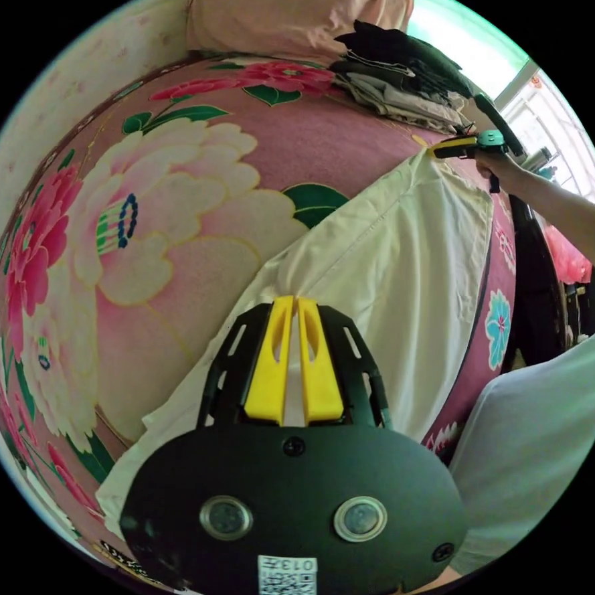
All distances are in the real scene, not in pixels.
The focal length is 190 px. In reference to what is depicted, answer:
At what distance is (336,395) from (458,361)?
0.275 metres

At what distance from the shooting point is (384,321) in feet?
0.712

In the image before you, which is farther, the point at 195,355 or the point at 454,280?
the point at 454,280

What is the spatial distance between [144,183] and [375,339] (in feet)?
1.371

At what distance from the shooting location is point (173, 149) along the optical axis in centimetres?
23.4

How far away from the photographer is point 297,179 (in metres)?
0.242

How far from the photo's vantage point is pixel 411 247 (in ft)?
0.770

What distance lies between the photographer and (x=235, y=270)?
20.3cm

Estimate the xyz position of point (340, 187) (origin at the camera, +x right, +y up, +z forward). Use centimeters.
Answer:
(6.3, 16.2, 24.9)

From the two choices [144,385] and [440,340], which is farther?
[440,340]

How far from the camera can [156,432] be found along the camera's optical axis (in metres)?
0.147

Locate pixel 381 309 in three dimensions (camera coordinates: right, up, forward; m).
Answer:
(0.104, -0.014, 0.220)

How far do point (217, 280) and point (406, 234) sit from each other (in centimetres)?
26.1

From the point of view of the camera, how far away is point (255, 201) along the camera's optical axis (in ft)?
0.739

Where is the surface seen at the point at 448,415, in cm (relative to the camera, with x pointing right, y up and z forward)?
(23.2, -17.7, 19.7)

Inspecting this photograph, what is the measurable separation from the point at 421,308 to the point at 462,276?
0.112 meters

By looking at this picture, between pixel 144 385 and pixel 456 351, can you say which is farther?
pixel 456 351

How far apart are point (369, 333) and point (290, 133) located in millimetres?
359

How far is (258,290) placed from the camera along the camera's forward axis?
19.4 cm

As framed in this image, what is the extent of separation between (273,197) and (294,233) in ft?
0.203

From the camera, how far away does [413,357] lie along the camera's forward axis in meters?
0.213
